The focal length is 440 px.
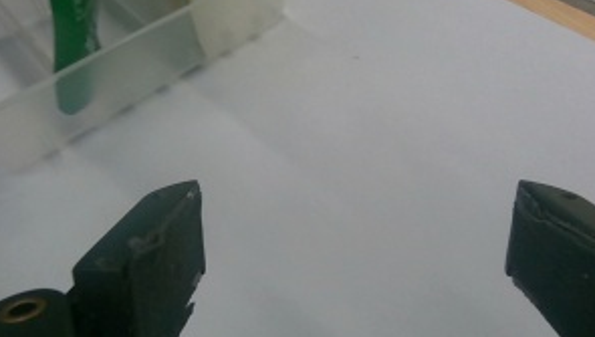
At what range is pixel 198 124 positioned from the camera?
10.44 inches

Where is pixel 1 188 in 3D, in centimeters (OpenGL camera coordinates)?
(-16.2, -1.1, -24.5)

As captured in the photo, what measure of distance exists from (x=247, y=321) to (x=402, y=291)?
0.072 metres

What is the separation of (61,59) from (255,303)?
159 mm

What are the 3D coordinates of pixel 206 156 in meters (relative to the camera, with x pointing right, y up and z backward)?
(-0.051, 0.007, -0.250)

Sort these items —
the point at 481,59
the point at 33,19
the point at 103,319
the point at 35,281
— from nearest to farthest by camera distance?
1. the point at 103,319
2. the point at 35,281
3. the point at 481,59
4. the point at 33,19

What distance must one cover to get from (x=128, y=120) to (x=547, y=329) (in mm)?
249

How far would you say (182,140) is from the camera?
0.258m

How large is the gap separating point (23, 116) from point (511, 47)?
29.8 cm

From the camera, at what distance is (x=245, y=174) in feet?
0.793

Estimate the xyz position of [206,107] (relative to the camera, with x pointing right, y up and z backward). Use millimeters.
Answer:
(-55, 37, -272)

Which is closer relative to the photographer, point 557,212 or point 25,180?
point 557,212

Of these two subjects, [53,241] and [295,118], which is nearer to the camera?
[53,241]

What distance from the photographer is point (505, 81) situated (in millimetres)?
277

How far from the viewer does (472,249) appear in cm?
20.9

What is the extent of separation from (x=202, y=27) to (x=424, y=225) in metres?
0.173

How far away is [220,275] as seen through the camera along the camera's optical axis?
20.8cm

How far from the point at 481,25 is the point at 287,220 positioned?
8.22 inches

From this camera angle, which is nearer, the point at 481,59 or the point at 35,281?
the point at 35,281

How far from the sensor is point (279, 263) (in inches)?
8.25

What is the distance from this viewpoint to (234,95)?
10.93 inches

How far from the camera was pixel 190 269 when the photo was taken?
0.287 feet

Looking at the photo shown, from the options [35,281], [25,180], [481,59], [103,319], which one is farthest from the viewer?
[481,59]
